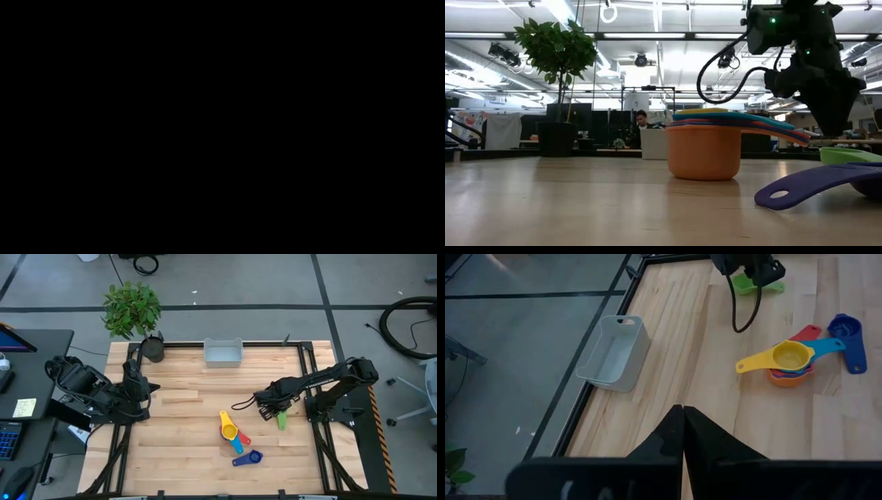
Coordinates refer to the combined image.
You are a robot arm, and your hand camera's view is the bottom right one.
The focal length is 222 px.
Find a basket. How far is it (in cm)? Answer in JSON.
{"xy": [612, 353], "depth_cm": 65.5}
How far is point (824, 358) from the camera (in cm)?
46.3
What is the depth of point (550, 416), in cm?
176.4
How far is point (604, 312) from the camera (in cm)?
215.1
